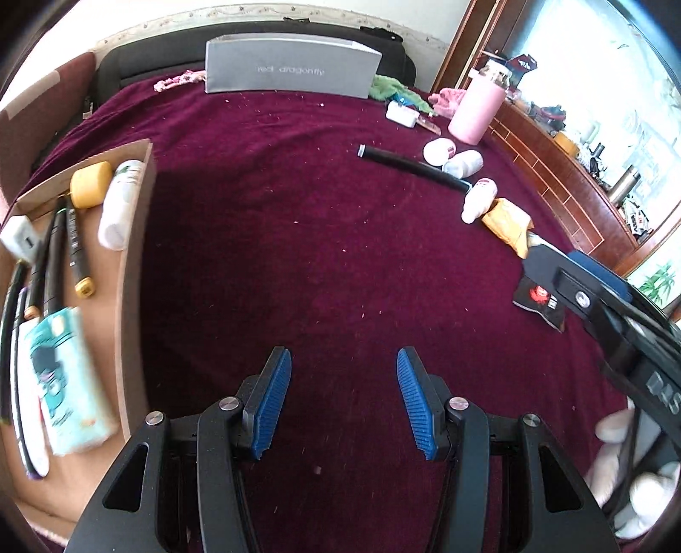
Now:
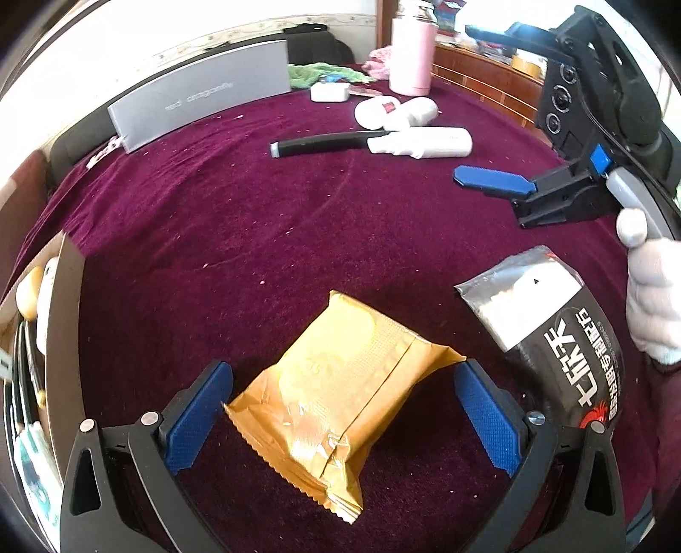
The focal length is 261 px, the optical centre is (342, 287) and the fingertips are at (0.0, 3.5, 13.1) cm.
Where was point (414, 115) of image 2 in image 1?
[466, 164]
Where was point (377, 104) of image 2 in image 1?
[443, 146]
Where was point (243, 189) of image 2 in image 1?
[330, 173]
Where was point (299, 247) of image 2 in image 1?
[372, 236]
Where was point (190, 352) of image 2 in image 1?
[279, 284]
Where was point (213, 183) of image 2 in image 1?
[301, 157]
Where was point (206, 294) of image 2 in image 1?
[296, 244]
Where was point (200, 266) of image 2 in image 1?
[291, 221]
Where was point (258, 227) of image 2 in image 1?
[341, 209]
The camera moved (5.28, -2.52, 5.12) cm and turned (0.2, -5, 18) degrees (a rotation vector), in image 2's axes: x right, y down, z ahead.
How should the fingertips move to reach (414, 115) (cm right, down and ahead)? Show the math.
In image 1: (466, 164)
Lens distortion: too large to triangulate
Estimated depth ≈ 21.6 cm
Right of the camera ≈ 7.4 cm
Down from the camera ≈ -17.5 cm
Offset = (right, down, depth) − fingertips = (7.4, -17.5, 21.6) − (0.0, 3.5, 13.1) = (7.4, -21.0, 8.5) cm
Between the fingers? no
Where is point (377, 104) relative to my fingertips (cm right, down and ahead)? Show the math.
In image 1: (443, 146)
Lens distortion: too large to triangulate
Estimated depth ≈ 21.9 cm
Right of the camera ≈ 3.7 cm
Down from the camera ≈ -19.0 cm
Offset = (right, down, depth) − fingertips = (3.7, -19.0, 21.9) − (0.0, 3.5, 13.1) = (3.7, -22.5, 8.8) cm
Between the fingers? no
